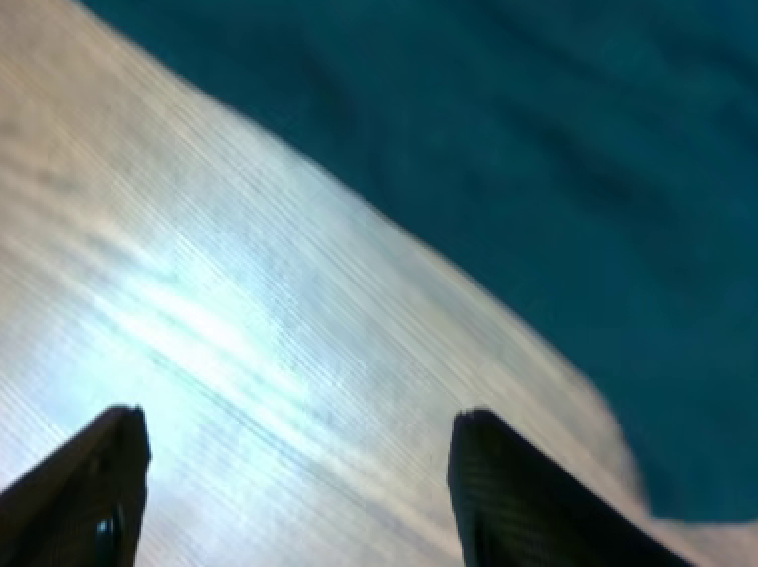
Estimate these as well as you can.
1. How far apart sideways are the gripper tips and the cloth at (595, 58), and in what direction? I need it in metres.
Right by 0.124 m
